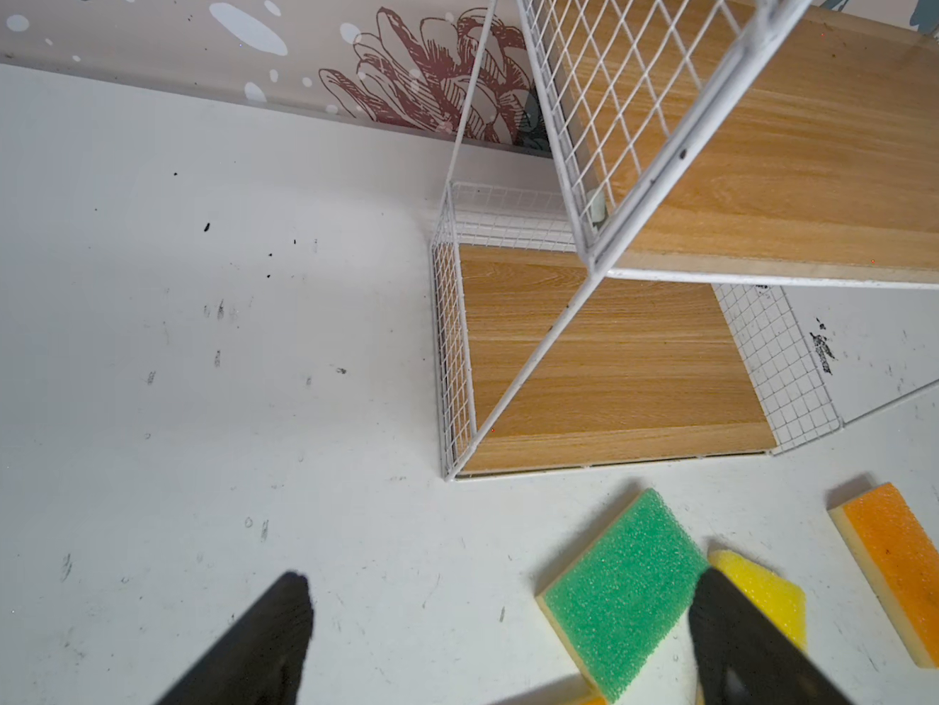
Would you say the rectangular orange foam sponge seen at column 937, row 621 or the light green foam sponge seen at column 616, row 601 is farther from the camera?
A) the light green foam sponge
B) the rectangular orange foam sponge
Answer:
B)
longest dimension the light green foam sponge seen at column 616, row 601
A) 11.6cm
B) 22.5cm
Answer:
A)
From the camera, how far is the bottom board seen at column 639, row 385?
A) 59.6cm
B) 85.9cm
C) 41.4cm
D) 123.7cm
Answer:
C)
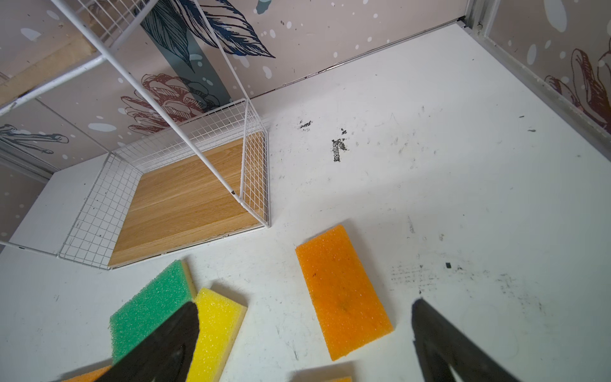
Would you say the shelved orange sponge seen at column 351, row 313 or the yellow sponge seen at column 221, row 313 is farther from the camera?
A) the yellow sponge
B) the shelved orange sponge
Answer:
A)
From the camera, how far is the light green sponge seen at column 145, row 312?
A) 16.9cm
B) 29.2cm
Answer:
B)
